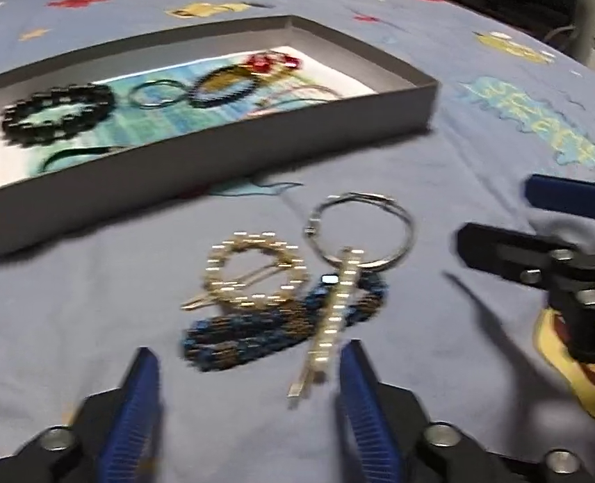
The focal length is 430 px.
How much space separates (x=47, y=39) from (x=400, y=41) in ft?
1.42

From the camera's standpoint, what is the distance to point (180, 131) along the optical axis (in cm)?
25.9

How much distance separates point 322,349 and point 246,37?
0.33 m

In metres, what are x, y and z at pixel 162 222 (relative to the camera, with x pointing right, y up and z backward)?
(-0.062, 0.009, -0.190)

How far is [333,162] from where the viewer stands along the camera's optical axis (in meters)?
0.24

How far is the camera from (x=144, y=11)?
0.51 meters

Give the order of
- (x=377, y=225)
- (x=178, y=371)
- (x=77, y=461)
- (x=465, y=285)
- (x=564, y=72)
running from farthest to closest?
(x=564, y=72)
(x=377, y=225)
(x=465, y=285)
(x=178, y=371)
(x=77, y=461)

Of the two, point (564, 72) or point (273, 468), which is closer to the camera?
point (273, 468)

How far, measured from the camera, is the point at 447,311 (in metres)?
0.16

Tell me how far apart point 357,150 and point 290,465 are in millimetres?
188

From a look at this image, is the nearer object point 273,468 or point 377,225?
point 273,468

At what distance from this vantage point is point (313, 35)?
14.49 inches

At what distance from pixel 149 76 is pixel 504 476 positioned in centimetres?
35.7

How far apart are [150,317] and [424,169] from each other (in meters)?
0.18

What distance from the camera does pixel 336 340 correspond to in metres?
0.15

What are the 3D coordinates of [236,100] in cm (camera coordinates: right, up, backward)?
(-4.3, 10.3, -29.8)

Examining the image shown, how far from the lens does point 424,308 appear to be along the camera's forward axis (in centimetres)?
16.4

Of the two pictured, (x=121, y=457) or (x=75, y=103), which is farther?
(x=75, y=103)

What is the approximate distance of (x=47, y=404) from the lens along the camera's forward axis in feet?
0.39

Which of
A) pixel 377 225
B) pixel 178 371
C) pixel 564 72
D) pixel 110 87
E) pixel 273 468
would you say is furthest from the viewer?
pixel 564 72

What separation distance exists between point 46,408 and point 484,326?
167 millimetres

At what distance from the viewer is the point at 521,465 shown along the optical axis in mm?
72

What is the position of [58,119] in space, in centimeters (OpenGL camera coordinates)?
(-16.9, 8.9, -26.4)
